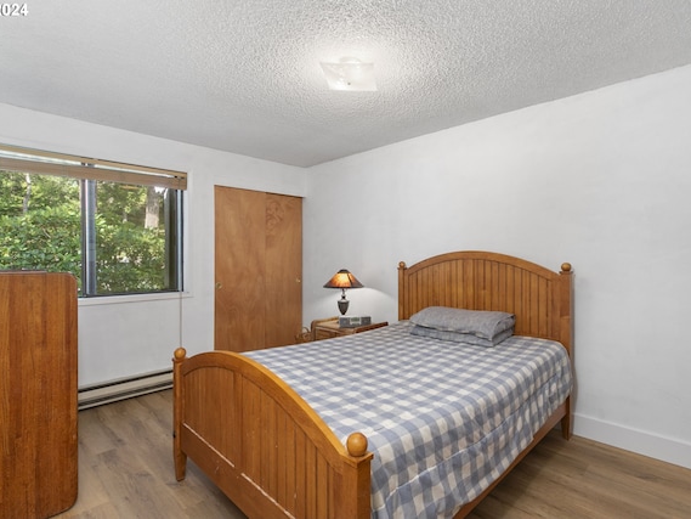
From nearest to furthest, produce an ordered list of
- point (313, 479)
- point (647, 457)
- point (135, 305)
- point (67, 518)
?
point (313, 479) < point (67, 518) < point (647, 457) < point (135, 305)

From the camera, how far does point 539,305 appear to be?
2.54m

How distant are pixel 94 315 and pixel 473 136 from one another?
3.47 metres

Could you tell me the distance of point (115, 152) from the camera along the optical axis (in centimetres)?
327

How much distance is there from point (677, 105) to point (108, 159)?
4.11 m

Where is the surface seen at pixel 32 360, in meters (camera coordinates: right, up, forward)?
(-1.44, -0.46, 1.78)

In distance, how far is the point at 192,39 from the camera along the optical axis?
1903mm

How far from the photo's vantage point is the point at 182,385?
2084 mm

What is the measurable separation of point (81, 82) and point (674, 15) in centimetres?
325

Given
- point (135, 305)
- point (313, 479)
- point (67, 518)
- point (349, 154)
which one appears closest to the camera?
point (313, 479)

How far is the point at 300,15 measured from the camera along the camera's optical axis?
1.69m

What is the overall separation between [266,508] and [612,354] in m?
2.24

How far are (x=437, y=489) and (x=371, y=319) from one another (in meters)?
2.40

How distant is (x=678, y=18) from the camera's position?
1.65 metres

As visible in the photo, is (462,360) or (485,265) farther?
(485,265)

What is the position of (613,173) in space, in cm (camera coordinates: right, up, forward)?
(172, 55, 230)

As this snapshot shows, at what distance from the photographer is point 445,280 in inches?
122

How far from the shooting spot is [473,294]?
9.59 ft

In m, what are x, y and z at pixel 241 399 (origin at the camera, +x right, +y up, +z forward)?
(-0.44, -0.59, 1.60)

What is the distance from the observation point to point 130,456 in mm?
2328

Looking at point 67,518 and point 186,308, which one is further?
point 186,308

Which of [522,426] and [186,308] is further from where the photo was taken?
[186,308]

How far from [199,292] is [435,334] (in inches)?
94.2
